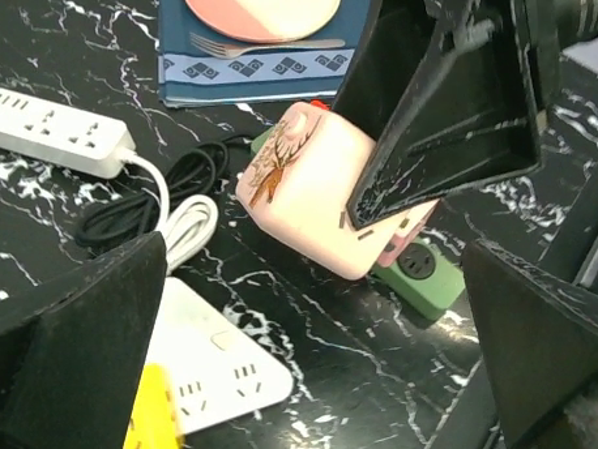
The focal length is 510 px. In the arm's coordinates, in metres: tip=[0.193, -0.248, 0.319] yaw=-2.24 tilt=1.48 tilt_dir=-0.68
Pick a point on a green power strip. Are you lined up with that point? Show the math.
Green power strip: pixel (423, 278)
Where the gripper would land if it went straight down: (265, 429)
Gap right in the image ≈ 0.131 m
Gap up in the image ≈ 0.123 m
Image right, in the arm's axes = (cos(yaw), sin(yaw)) = (cos(-2.24), sin(-2.24)) = (-0.620, -0.784)
Image up, in the arm's axes = (-sin(yaw), cos(yaw)) = (0.784, -0.620)
Move = gap right × image right + gap up × image up = 0.131 × (-0.620, -0.784) + 0.123 × (0.784, -0.620) = (0.015, -0.179) m
Goal = tip + move = (0.193, -0.248) + (0.015, -0.179) = (0.208, -0.427) m
Distance to move = √(0.015² + (-0.179)²) = 0.180 m
Lined up (within 0.02 m)? 0.180 ≥ 0.02, so no
